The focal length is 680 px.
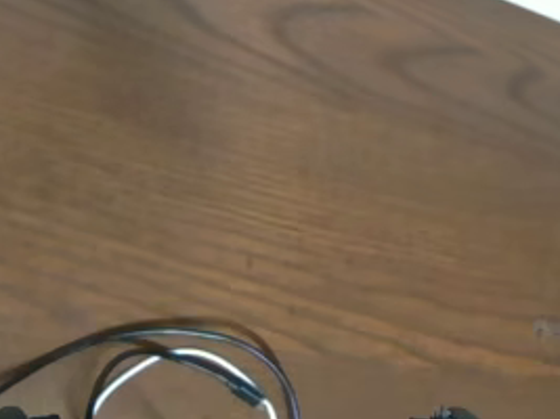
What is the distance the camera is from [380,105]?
1.823ft

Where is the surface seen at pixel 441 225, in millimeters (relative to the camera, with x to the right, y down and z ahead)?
(128, 12, 555)

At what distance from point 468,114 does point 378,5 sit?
0.398 ft

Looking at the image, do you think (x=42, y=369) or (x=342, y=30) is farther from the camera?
(x=342, y=30)

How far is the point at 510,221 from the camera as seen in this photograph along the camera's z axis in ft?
1.94

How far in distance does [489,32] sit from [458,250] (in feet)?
0.71

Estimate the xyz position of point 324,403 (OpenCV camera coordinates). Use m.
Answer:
(0.029, 0.132, 0.469)

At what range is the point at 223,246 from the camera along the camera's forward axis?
1.514ft

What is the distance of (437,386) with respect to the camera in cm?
51.6

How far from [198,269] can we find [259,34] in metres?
0.19

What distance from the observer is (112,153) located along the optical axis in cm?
44.1

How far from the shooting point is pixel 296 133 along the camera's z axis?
51.2cm

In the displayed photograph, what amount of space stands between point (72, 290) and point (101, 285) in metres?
0.02

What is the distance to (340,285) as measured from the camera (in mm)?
498

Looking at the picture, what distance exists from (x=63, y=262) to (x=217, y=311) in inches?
4.10

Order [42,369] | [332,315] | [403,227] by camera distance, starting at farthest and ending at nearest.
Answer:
1. [403,227]
2. [332,315]
3. [42,369]

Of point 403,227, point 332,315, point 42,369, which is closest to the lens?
point 42,369

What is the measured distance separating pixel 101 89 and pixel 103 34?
4.0 cm

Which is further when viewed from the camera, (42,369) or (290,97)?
(290,97)

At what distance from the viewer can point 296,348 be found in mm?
469

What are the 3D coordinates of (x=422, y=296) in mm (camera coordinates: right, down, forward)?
(108, 66, 529)

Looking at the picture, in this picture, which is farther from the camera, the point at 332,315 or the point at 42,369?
the point at 332,315

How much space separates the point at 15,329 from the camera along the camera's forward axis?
38.8cm
